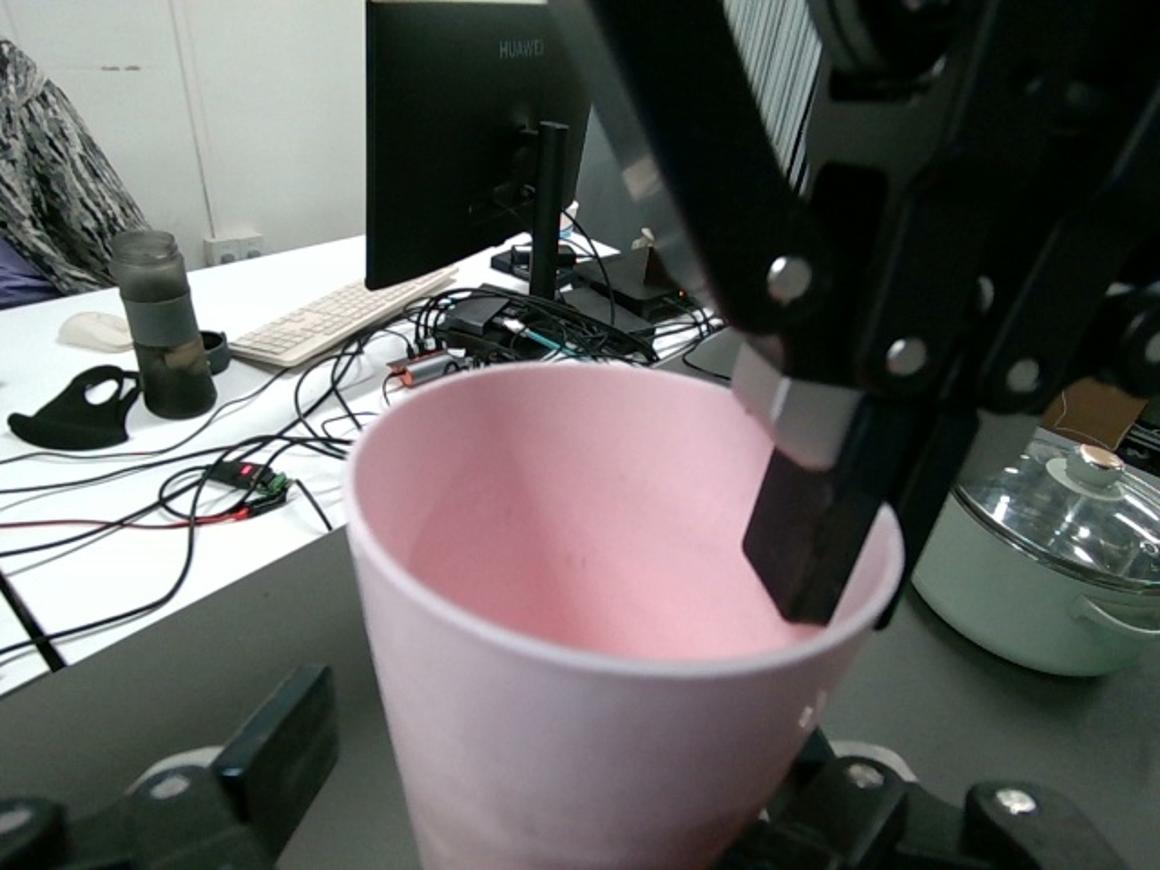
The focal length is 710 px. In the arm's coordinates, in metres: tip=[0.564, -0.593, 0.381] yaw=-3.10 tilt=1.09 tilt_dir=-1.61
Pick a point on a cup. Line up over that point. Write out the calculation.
Cup: at (580, 727)
Where the gripper would land: below the picture
Error right in the picture ≈ 0.001 m
Error up in the picture ≈ -0.052 m (measured parallel to the ground, though from here the point appears above the landing spot)
Picture right, in the arm's axes = (cos(yaw), sin(yaw)) = (cos(-3.10), sin(-3.10)) = (-0.999, -0.042)
Picture up, in the arm's axes = (-sin(yaw), cos(yaw)) = (0.042, -0.999)
Move = error right × picture right + error up × picture up = 0.001 × (-0.999, -0.042) + (-0.052) × (0.042, -0.999) = (-0.003, 0.052) m
Target = tip + move = (0.564, -0.593) + (-0.003, 0.052) = (0.561, -0.541) m
Length of the move = √((-0.003)² + 0.052²) = 0.052 m
Lined up already (within 0.02 m)? 0.052 ≥ 0.02, so no
